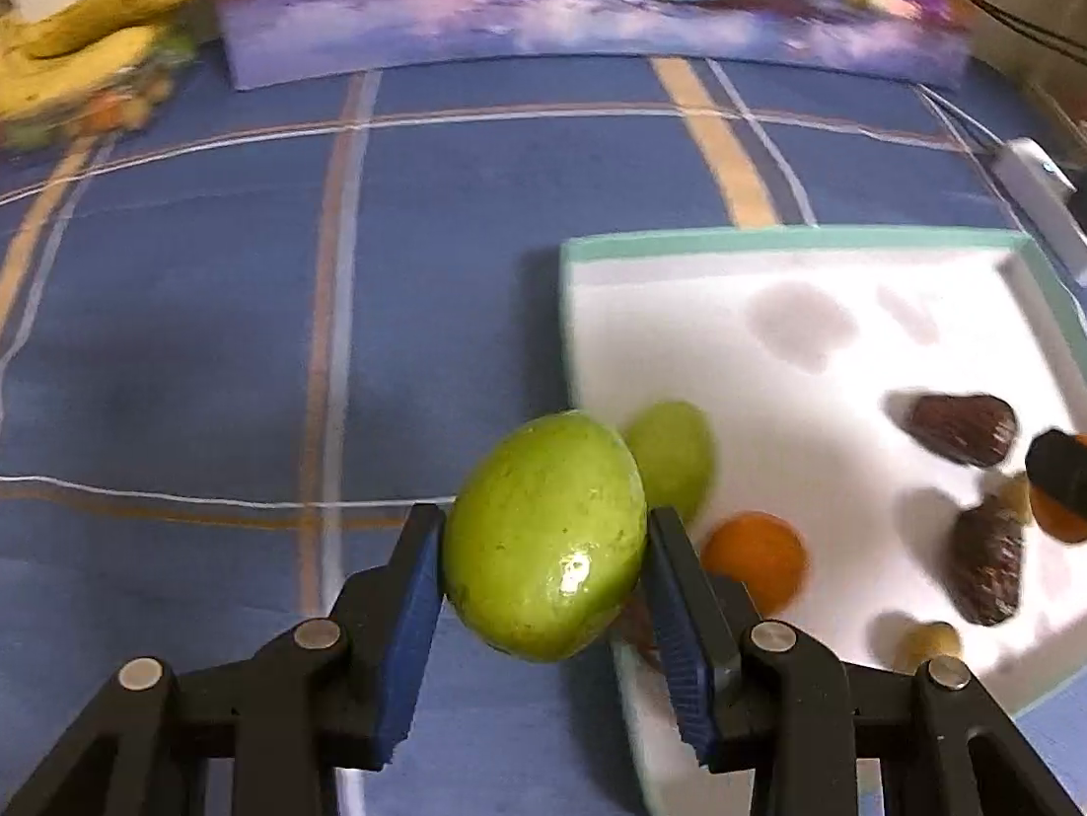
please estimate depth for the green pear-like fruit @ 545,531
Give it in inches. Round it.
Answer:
I'd say 4 in.
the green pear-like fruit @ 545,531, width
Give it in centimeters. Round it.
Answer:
Probably around 4 cm.
